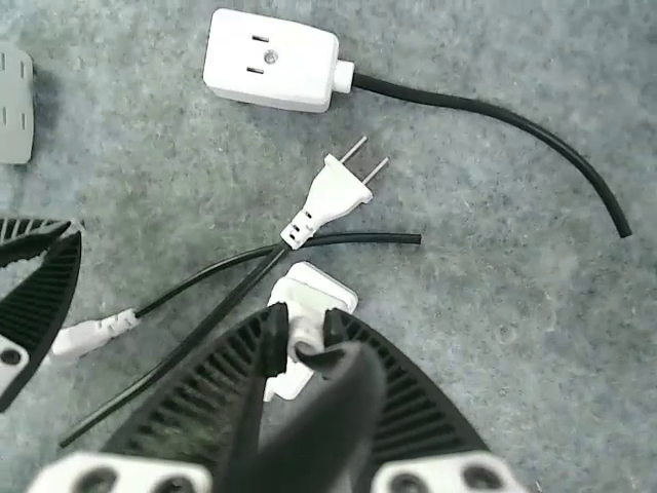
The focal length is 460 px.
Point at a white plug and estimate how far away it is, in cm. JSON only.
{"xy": [272, 62], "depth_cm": 17.9}
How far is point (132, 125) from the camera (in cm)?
20.5
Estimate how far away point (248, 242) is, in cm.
20.0
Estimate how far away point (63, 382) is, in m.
0.211
